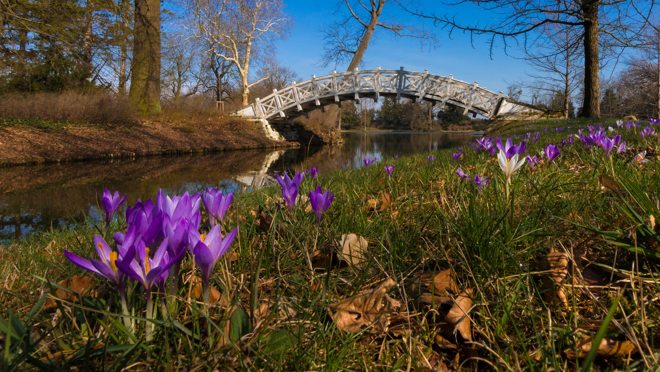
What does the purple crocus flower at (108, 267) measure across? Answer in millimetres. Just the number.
46
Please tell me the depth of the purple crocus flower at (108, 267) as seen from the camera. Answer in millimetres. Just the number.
319
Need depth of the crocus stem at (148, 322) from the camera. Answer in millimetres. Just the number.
348
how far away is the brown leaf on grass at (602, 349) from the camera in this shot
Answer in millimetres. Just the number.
343
